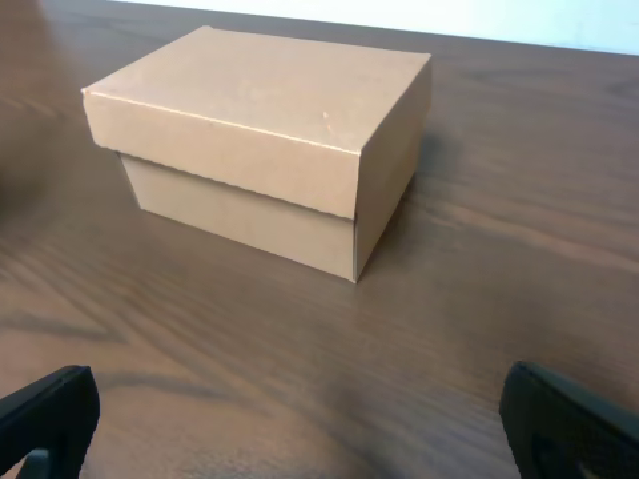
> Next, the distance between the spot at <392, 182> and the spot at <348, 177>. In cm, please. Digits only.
7.8
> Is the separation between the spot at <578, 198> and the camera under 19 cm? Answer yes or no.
No.
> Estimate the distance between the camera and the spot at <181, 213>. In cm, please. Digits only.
32.4
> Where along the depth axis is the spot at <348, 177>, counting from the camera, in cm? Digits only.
22.0
